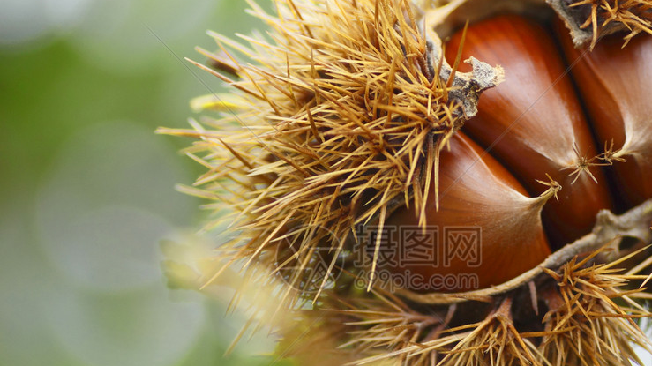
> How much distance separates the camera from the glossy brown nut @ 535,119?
roughly 12.4 centimeters
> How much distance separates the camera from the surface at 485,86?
roughly 12.3 centimeters
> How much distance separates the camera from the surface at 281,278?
roughly 13.4 centimeters
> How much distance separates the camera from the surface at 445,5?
roughly 13.8 centimeters
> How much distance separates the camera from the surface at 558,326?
roughly 12.2 centimeters
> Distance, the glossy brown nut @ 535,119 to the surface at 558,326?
roughly 2.5 centimeters
